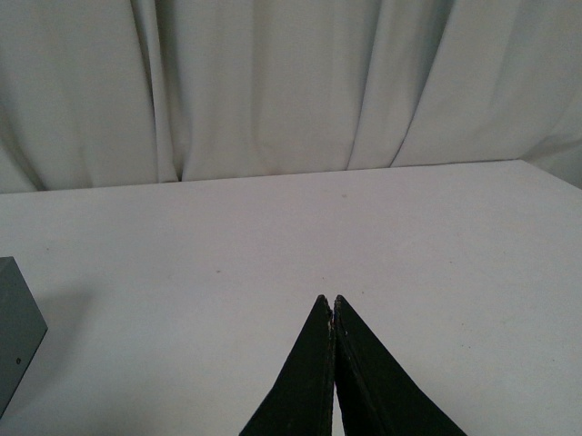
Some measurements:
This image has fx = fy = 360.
Query: Using depth, how far is point (458,297) from point (375,341)?
(A) 67 cm
(B) 270 cm
(C) 33 cm
(D) 135 cm
Result: C
Query: Point (425,45) — depth?
(A) 230 cm
(B) 110 cm
(C) 480 cm
(D) 53 cm
Result: D
Query: please estimate depth for point (375,341)
(A) 8 cm
(B) 16 cm
Result: A
